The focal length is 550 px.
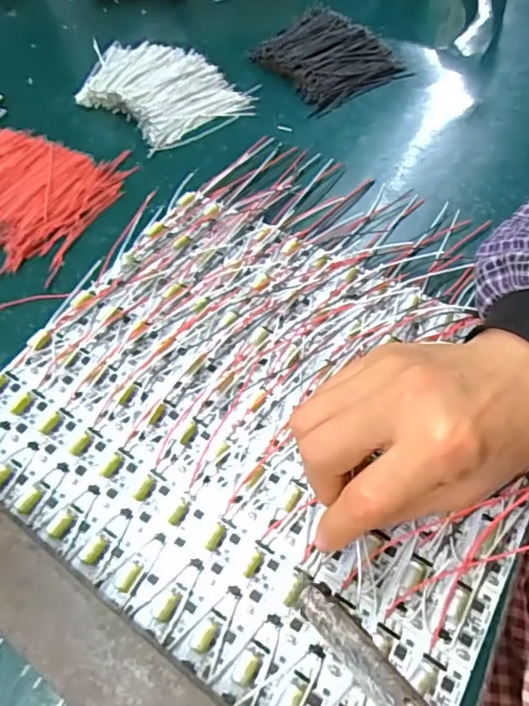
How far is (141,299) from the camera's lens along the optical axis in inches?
13.87

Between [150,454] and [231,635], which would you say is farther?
[150,454]

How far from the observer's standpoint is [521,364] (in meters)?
0.238

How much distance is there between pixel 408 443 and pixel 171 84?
0.390m

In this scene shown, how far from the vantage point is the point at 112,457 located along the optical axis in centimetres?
29.6

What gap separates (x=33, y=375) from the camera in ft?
1.096

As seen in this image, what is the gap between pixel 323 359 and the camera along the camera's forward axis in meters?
0.320

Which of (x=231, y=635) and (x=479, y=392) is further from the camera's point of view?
(x=231, y=635)

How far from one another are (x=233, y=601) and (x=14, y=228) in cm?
28.6

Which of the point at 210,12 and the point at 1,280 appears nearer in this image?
the point at 1,280

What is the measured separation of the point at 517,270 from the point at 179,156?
28.3cm

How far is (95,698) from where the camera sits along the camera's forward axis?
0.772 ft

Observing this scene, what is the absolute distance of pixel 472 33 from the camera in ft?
1.589

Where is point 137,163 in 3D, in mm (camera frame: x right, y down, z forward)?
(-100, -151, 432)

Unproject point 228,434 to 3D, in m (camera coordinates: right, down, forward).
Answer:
(-0.019, 0.044, 0.303)

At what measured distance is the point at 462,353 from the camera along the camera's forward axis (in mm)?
245

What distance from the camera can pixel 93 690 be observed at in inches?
9.30

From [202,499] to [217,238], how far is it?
0.176m

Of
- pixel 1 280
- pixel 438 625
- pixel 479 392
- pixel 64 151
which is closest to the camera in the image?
pixel 479 392

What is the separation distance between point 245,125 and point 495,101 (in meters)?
0.210

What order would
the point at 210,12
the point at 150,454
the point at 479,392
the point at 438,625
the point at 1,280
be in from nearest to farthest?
the point at 479,392 < the point at 438,625 < the point at 150,454 < the point at 1,280 < the point at 210,12

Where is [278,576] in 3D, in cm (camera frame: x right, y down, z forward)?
(0.7, 10.5, 26.6)

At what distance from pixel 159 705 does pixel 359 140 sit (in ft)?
1.260
